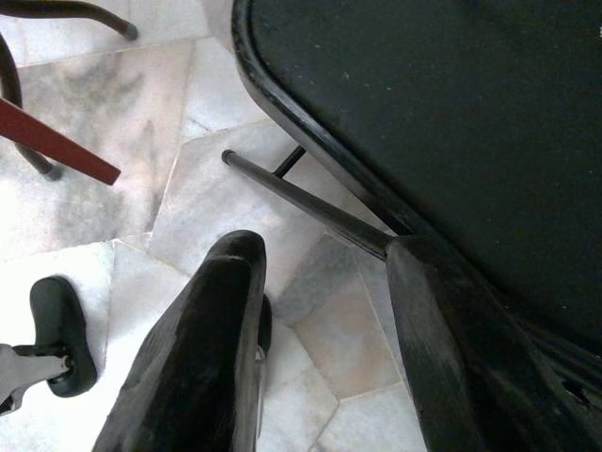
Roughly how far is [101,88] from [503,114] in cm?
63.5

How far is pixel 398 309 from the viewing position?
0.303 feet

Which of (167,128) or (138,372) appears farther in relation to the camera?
(167,128)

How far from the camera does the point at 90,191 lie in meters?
0.633

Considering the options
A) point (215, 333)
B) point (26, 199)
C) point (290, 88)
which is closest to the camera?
point (215, 333)

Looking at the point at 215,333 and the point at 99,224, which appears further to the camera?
the point at 99,224

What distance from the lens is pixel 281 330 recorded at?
65.2 cm

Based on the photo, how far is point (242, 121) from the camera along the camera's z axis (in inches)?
25.64

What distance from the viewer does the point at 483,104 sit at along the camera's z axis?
251mm

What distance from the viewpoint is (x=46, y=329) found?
1.936 feet

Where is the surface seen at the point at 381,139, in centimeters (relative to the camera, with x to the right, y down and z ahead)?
(5.3, -5.5, 25.0)

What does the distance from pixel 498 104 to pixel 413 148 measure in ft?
0.211

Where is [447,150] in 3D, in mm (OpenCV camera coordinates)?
(97, -49, 250)

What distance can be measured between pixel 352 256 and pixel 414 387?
1.919ft

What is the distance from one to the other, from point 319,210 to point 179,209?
13.25 inches

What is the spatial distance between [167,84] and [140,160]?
140 mm

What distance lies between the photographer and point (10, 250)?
0.623m

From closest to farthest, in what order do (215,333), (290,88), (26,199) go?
(215,333)
(290,88)
(26,199)

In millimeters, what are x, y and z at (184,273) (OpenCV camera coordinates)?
(-199, 85, 643)

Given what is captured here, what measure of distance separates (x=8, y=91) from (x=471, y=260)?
524 mm

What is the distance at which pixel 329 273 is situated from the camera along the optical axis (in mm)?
659

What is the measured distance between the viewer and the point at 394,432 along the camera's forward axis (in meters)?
0.666
